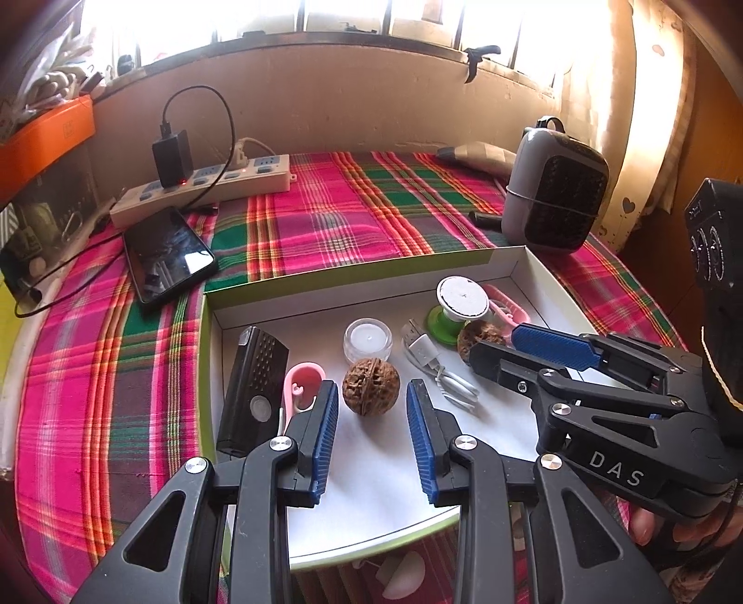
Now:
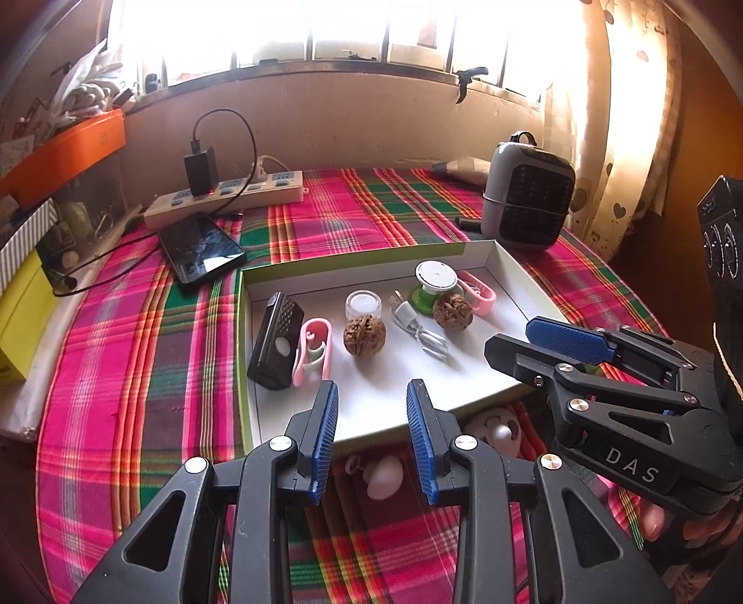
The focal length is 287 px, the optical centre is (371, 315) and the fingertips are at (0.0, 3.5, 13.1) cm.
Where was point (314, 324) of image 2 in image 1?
[302, 372]
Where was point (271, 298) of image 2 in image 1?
[244, 333]
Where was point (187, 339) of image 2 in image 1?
[147, 380]
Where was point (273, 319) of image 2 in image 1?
[247, 365]
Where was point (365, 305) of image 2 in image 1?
[370, 340]
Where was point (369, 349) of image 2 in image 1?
[378, 409]
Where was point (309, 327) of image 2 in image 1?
[295, 377]
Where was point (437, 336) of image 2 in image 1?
[465, 383]
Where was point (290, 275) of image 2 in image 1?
[271, 296]
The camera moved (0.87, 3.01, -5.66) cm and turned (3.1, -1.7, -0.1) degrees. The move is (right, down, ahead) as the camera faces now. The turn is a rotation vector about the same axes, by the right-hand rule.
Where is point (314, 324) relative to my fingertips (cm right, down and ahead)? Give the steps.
Same point in image 1: (302, 372)
Lens distortion: small
With the camera's turn undone = (302, 372) rotated by (-3.1, 1.7, 0.1) degrees = (310, 388)
Disparity in y = 388 − 324 = 64 px
Pixels from centre = 388 − 315 = 73 px
Depth = (focal length × move down − pixels from centre × move ahead) ÷ disparity = (287 × 3.01 − 73 × (-5.66)) ÷ 64 = (863.87 − (-413.18)) ÷ 64 = 1277.05 ÷ 64 = 20.0 cm
Right of the camera = (x − centre x) × depth ÷ focal length = (314 − 371) × 20.0 ÷ 287 = -4.0 cm
Down from the camera = (y − centre y) × depth ÷ focal length = (324 − 315) × 20.0 ÷ 287 = 0.6 cm
From the fingertips = (right, down, depth) − fingertips = (-4.0, 0.6, 20.0) − (0.0, 3.5, 13.1) = (-4.0, -2.9, 6.9) cm
Between the fingers? no
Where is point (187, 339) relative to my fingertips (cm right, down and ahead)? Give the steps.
Same point in image 1: (147, 380)
Lens distortion: too large to triangulate
Depth ≈ 19.9 cm
Right of the camera ≈ -15.1 cm
Down from the camera ≈ 2.0 cm
From the fingertips = (right, down, depth) − fingertips = (-15.1, 2.0, 19.9) − (0.0, 3.5, 13.1) = (-15.1, -1.5, 6.8) cm
Between the fingers? no
